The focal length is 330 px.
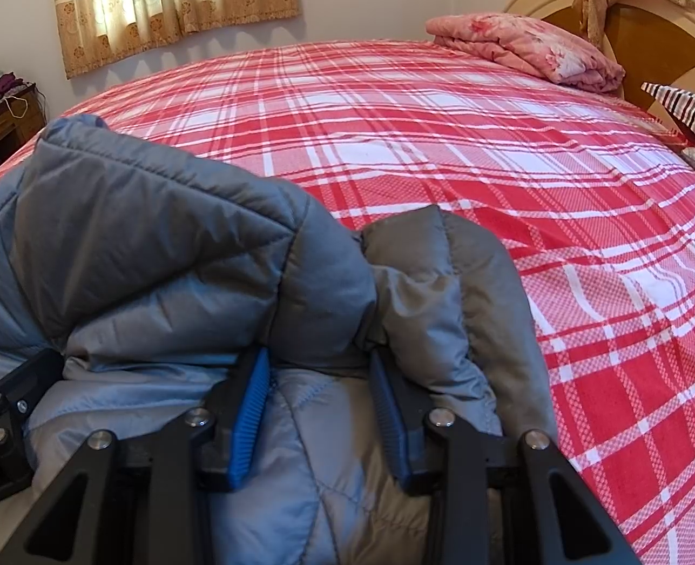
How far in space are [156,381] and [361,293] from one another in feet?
0.249

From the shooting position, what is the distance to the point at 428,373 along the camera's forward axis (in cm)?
9.3

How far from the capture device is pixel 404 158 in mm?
242

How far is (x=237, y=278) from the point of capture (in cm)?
9.9

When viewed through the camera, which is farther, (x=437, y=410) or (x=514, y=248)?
(x=514, y=248)

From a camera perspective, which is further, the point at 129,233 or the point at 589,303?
the point at 589,303

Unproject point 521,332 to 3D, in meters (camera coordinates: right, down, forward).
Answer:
(0.059, 0.017, 0.101)

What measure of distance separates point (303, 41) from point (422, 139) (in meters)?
1.768

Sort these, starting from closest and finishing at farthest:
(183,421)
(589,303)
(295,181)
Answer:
(183,421) < (589,303) < (295,181)

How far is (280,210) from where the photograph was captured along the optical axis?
0.312 ft

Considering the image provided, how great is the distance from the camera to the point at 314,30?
1.471m

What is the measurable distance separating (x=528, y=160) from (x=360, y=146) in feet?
0.503

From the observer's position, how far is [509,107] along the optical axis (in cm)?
36.7

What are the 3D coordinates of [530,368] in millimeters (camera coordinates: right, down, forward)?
(60, 28, 95)

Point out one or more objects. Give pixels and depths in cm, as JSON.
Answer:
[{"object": "red plaid bed", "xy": [486, 132], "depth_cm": 29.3}]

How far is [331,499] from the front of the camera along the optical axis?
3.07 inches

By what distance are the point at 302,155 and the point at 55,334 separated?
21.5 cm

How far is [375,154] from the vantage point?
248 millimetres
